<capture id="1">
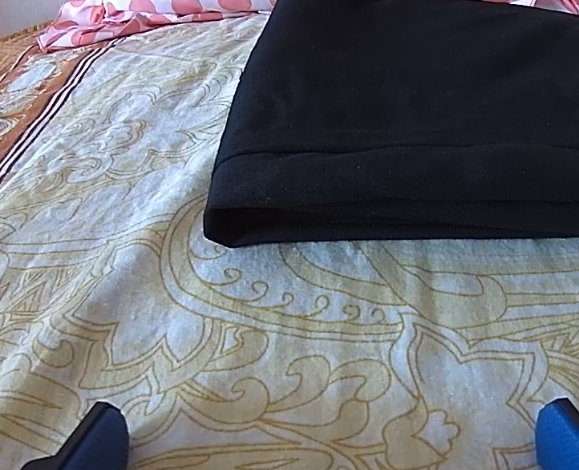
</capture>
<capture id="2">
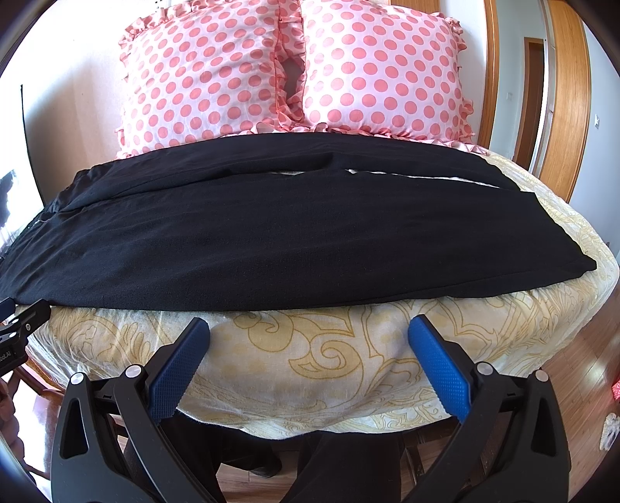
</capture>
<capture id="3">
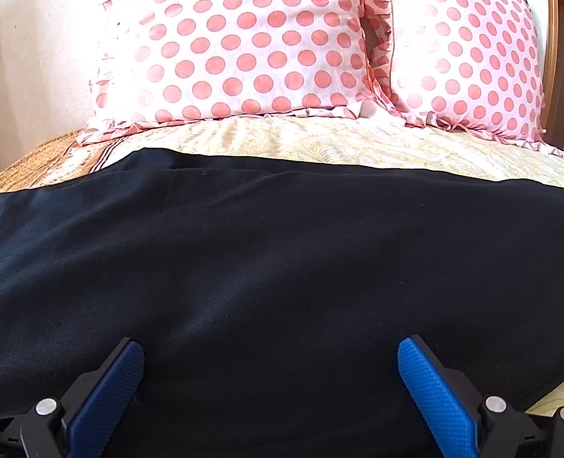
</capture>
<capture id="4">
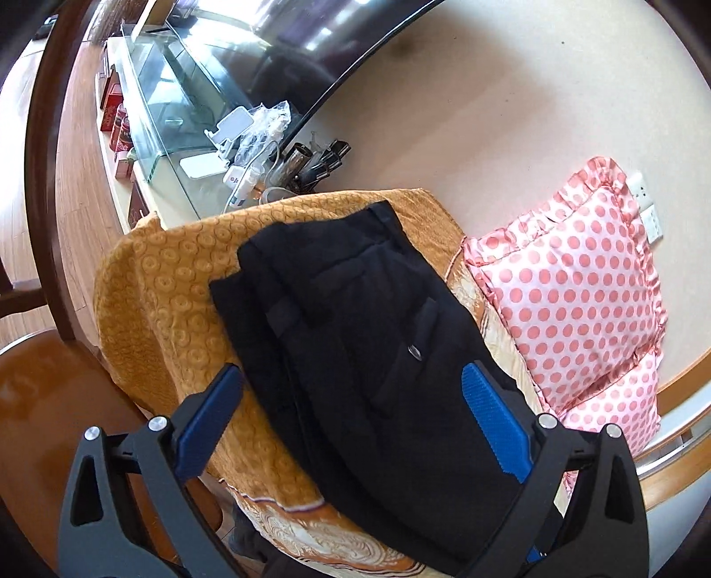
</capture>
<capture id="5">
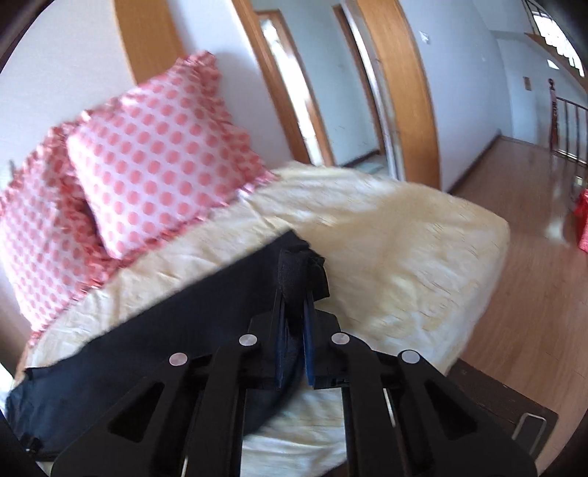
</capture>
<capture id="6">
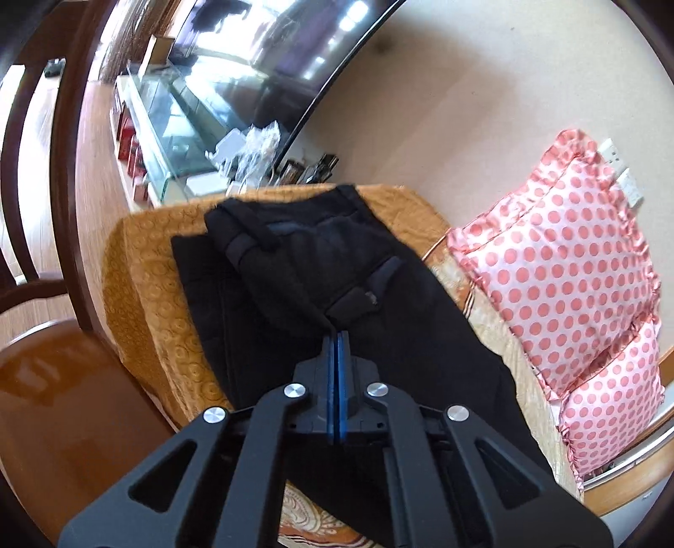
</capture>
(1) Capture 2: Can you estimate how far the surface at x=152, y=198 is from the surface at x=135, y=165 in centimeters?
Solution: 21.0 cm
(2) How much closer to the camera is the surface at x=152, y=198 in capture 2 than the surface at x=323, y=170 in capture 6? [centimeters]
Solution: 44.0 cm
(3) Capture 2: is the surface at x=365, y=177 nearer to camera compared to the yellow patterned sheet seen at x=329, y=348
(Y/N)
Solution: N
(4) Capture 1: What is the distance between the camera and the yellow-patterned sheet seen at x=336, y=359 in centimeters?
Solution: 12.7 cm
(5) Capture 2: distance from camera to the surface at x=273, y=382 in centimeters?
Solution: 9.6 cm
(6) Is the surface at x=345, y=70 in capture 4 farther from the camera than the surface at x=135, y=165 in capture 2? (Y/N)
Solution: Y
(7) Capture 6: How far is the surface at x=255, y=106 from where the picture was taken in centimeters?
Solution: 58.6 cm
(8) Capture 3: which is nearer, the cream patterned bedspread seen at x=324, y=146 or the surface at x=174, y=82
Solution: the cream patterned bedspread seen at x=324, y=146
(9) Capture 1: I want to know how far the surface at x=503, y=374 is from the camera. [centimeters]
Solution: 11.7 cm
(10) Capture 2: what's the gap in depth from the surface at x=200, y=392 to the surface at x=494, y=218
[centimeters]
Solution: 8.8 cm
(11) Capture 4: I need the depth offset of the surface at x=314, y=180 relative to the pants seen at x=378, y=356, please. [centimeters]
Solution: 49.4 cm
